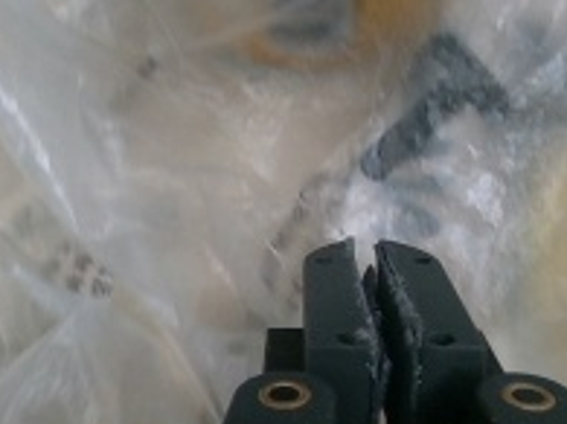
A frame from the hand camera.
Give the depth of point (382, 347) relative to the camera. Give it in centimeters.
8.7 cm
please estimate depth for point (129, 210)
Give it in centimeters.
12.3 cm
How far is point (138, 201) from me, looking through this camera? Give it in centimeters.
12.5 cm
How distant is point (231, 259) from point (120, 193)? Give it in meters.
0.025 m
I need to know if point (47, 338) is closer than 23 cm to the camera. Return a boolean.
true
